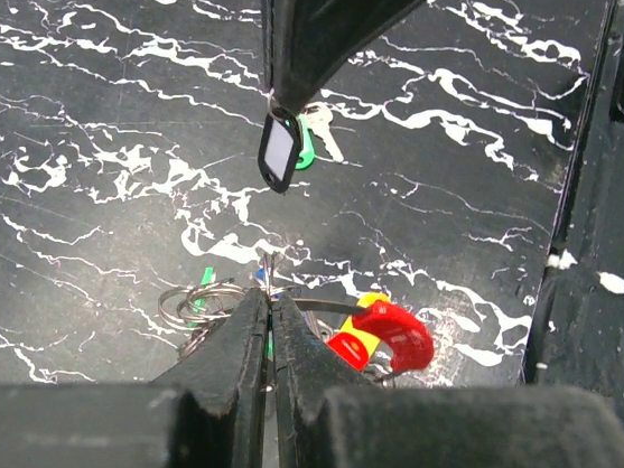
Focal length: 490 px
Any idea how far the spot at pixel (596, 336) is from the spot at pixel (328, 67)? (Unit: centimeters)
23.3

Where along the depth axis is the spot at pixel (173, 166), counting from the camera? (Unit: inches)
12.7

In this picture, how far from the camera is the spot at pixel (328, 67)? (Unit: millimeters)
177

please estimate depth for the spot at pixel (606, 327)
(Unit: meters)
0.298

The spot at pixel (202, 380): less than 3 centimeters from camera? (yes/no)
no

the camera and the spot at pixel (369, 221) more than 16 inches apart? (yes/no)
no

